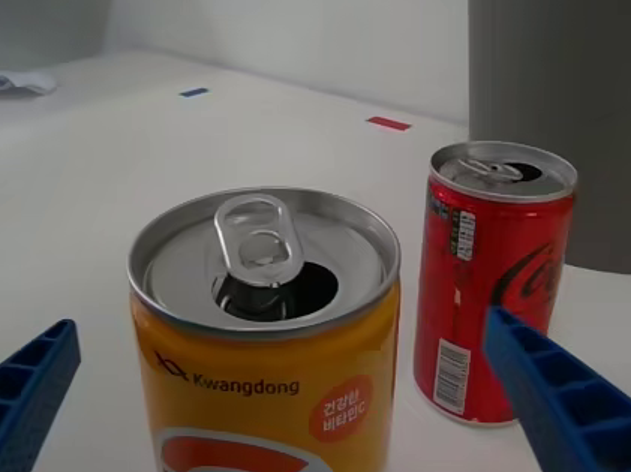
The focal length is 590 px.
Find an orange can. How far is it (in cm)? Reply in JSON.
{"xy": [263, 429], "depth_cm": 9.9}
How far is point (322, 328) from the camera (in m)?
0.094
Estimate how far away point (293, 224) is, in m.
0.124
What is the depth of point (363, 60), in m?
0.662
